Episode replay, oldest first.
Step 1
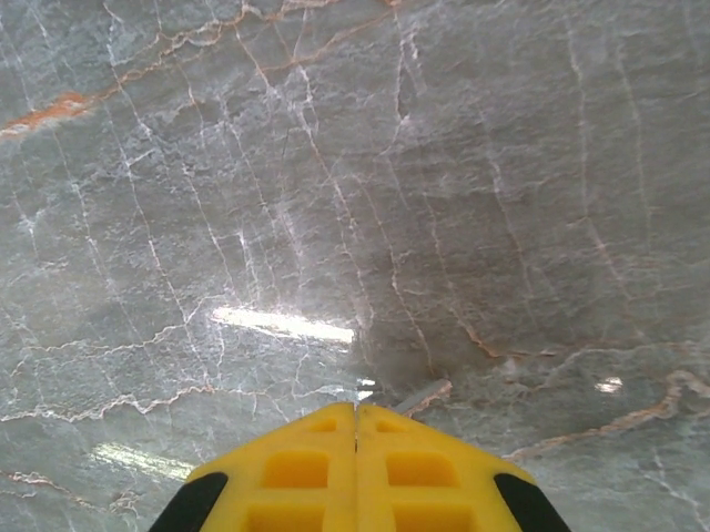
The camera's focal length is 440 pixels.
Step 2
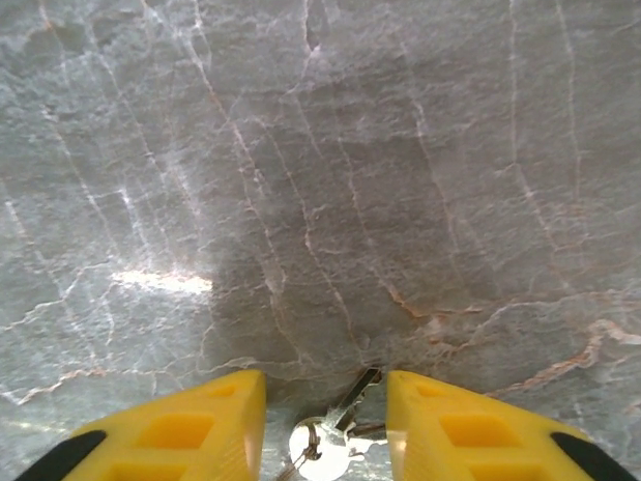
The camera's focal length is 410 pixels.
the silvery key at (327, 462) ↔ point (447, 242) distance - 6.0 cm
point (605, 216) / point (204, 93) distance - 8.0 cm
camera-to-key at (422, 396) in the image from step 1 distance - 10.5 cm
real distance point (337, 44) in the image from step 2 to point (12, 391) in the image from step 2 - 11.4 cm
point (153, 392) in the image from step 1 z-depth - 12.6 cm
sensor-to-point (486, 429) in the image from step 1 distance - 10.3 cm
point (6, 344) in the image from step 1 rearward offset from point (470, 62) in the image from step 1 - 5.0 cm
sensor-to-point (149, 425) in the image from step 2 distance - 6.8 cm
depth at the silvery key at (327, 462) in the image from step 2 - 9.7 cm
